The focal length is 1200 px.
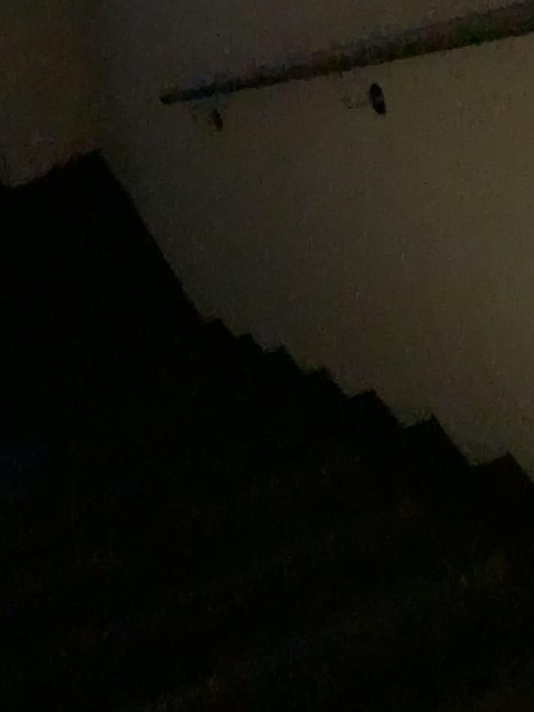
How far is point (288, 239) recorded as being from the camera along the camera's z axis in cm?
293

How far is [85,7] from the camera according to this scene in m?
4.41

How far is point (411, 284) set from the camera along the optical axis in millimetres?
2297

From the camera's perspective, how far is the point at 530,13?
4.95 feet

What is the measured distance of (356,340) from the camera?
8.92 feet

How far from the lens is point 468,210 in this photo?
1.97 m

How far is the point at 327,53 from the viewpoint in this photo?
2.28m
